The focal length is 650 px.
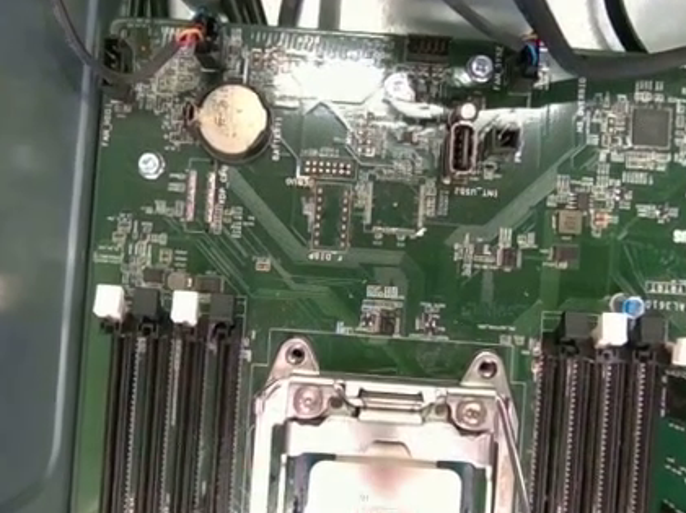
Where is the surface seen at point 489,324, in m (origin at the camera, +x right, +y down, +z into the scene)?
(0.043, 0.020, 0.188)

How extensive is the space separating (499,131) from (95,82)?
0.117 m

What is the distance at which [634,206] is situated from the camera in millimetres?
191

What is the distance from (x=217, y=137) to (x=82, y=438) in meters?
0.095

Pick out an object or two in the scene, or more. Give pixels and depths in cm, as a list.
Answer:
- cpu [378,494]: 17.7 cm
- round coin battery [230,124]: 18.5 cm

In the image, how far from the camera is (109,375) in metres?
0.183

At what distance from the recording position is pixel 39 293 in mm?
165

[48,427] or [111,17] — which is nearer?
[48,427]

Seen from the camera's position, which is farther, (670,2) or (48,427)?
(670,2)

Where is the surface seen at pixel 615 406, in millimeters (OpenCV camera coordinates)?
(78, 43, 183)

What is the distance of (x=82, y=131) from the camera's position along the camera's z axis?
0.185 m

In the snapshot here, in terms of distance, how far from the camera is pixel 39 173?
162mm

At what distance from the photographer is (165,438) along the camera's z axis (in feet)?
0.601

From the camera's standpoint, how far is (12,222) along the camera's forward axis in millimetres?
150

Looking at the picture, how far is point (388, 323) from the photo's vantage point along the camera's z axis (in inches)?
7.41

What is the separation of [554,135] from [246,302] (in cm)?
10.3

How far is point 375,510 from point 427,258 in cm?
7.3
